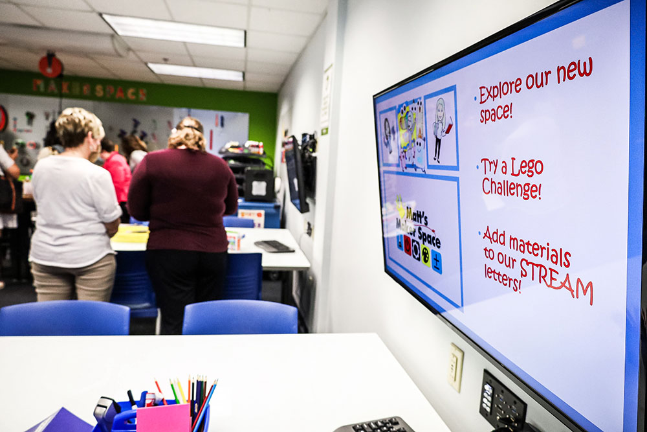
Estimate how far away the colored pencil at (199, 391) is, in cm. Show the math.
Edges: (200, 379), (198, 409)
Physical size parallel to the image plane ≈ 7.1 cm
Apparent size = √((200 - 198)² + (409 - 379)²) = 30 px
Focal length ≈ 410 px
Distance from the camera = focal length · physical size / apparent size = 410 · 7.1 / 30 = 97.0 cm
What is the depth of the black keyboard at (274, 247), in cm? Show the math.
Edges: (254, 243), (294, 250)
Physical size parallel to the image plane ≈ 32.6 cm
Apparent size = √((294 - 254)² + (250 - 243)²) = 41 px
Distance from the camera = focal length · physical size / apparent size = 410 · 32.6 / 41 = 326.0 cm
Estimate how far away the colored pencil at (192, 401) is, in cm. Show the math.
Edges: (192, 381), (193, 417)
Physical size parallel to the image plane ≈ 8.3 cm
Apparent size = √((193 - 192)² + (417 - 381)²) = 36 px
Distance from the camera = focal length · physical size / apparent size = 410 · 8.3 / 36 = 94.5 cm
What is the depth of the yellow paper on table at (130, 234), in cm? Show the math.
Edges: (111, 238), (147, 240)
Physical size parallel to the image plane ≈ 27.2 cm
Apparent size = √((147 - 111)² + (240 - 238)²) = 36 px
Distance from the camera = focal length · physical size / apparent size = 410 · 27.2 / 36 = 309.8 cm
